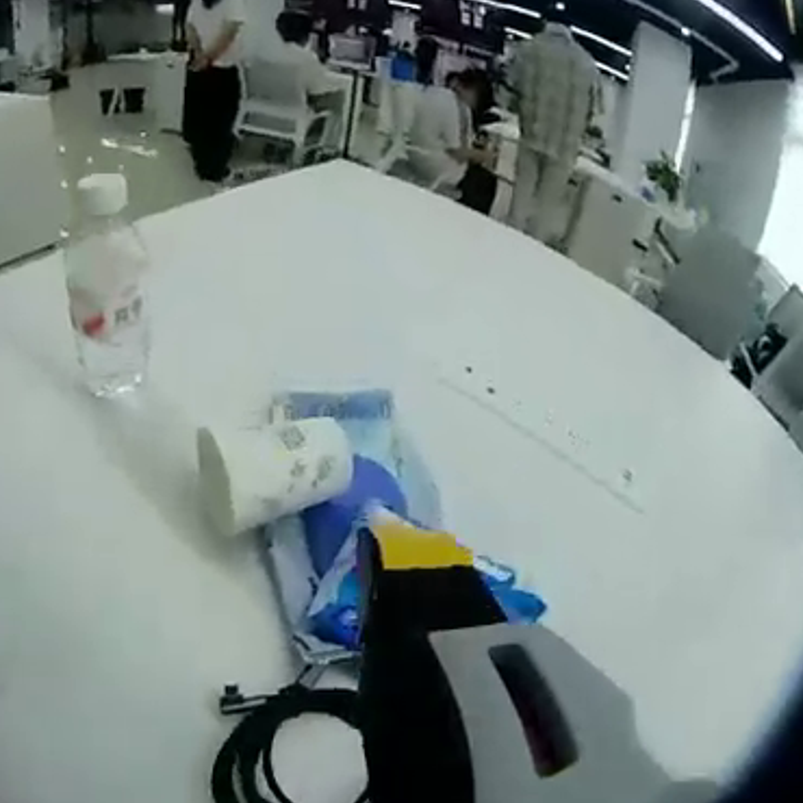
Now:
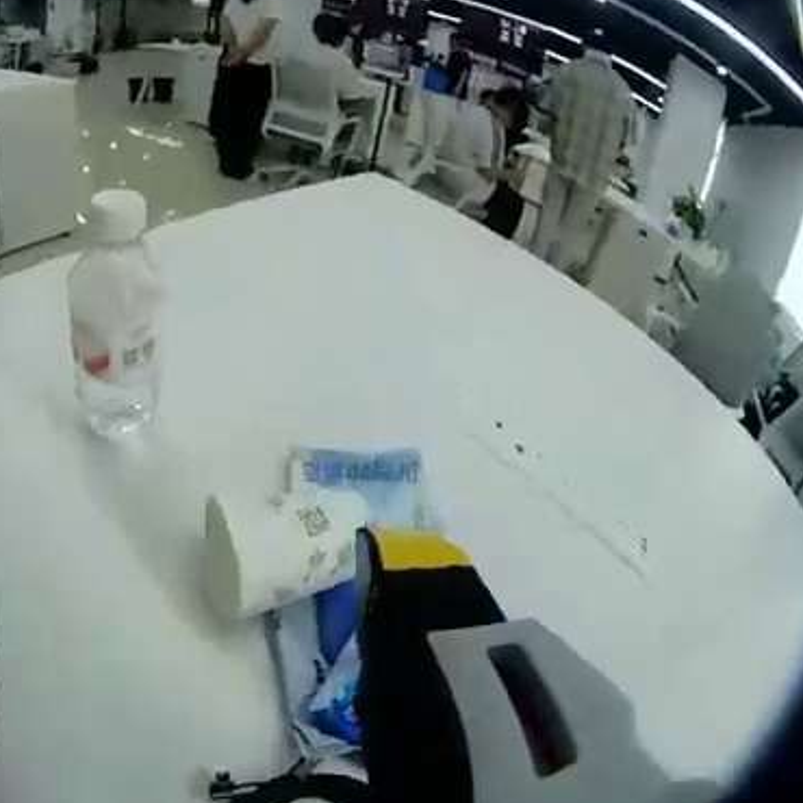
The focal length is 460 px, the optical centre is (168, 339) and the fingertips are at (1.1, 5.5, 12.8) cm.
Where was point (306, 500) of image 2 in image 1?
[285, 424]
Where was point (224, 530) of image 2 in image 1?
[217, 459]
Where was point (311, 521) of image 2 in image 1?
[290, 439]
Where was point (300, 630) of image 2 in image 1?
[292, 548]
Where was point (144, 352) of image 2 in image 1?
[133, 310]
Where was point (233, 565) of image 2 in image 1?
[224, 483]
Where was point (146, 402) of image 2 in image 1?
[138, 362]
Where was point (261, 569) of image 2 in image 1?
[249, 485]
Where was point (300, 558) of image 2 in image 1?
[283, 473]
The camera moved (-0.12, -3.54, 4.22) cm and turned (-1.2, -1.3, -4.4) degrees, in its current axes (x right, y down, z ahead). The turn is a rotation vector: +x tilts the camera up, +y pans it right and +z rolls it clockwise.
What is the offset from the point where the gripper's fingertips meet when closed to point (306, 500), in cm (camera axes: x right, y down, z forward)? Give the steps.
Match in image 1: (285, 424)
Lens distortion: too large to triangulate
Estimated depth ≈ 22.7 cm
Right of the camera ≈ 7.4 cm
Down from the camera ≈ 8.6 cm
From the fingertips = (right, down, depth) - fingertips = (7.4, 8.6, 22.7) - (1.1, 5.5, 12.8) = (6.3, 3.1, 9.9) cm
Between the fingers? no
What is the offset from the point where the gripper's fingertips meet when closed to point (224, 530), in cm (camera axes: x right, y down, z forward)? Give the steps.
Match in image 1: (217, 459)
Lens distortion: too large to triangulate
Estimated depth ≈ 21.2 cm
Right of the camera ≈ 2.8 cm
Down from the camera ≈ 9.4 cm
From the fingertips = (right, down, depth) - fingertips = (2.8, 9.4, 21.2) - (1.1, 5.5, 12.8) = (1.7, 3.9, 8.4) cm
Between the fingers? no
